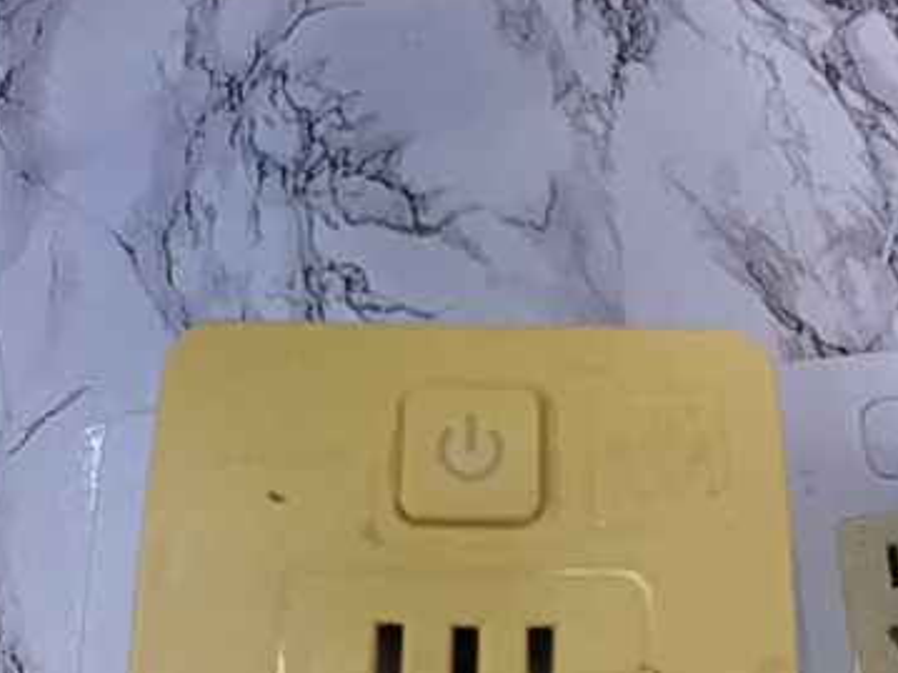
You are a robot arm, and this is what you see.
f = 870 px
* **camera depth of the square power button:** 74mm
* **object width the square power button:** 12mm
